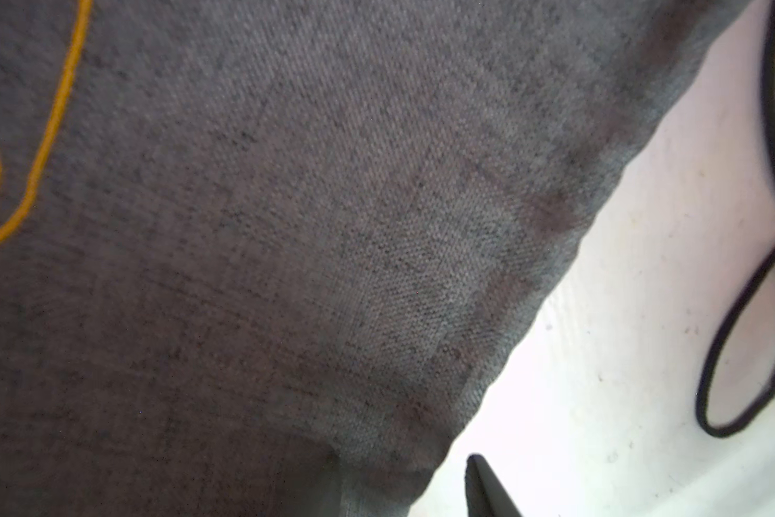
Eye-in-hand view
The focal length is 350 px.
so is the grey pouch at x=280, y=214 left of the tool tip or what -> yes
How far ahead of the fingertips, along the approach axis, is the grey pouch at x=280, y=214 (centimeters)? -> 1.4
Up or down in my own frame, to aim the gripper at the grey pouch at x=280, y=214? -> up
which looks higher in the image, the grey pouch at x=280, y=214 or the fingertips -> the grey pouch at x=280, y=214
